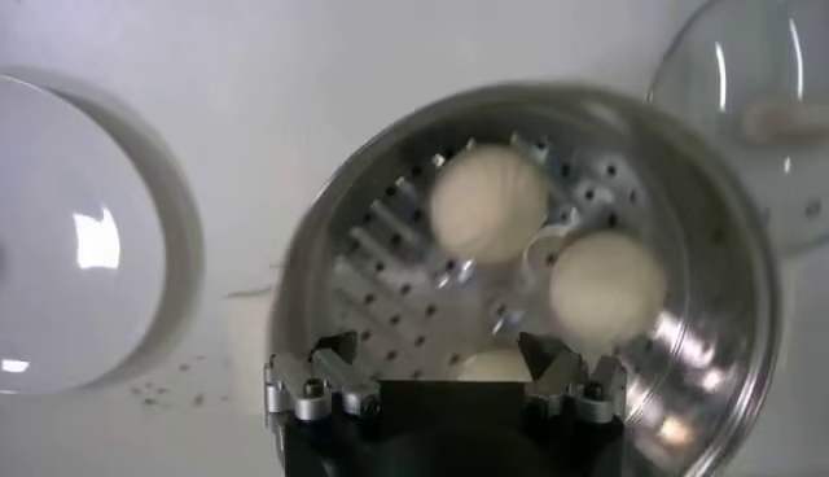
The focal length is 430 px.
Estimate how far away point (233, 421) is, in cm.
48.7
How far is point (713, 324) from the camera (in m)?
0.30
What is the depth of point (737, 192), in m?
0.24
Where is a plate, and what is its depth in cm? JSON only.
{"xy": [82, 236], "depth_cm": 43.4}
